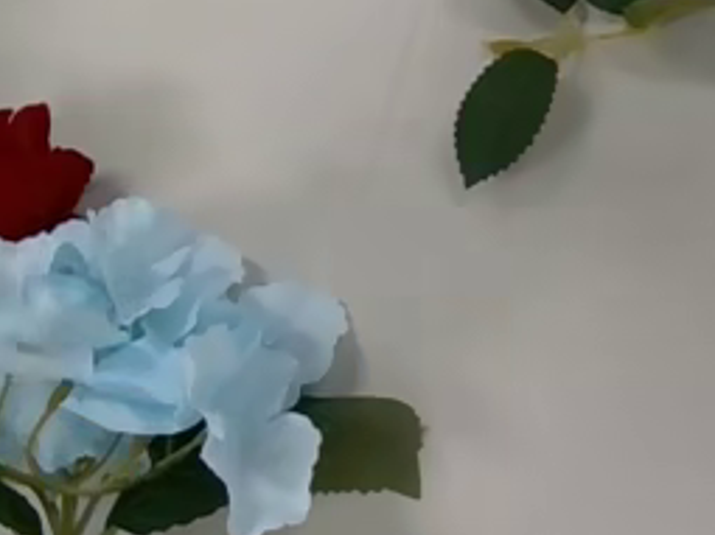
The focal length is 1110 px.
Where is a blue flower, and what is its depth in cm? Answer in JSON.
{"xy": [57, 354], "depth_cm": 28.3}
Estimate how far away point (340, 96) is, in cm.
37.6
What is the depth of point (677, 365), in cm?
28.9
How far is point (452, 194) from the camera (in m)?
0.341
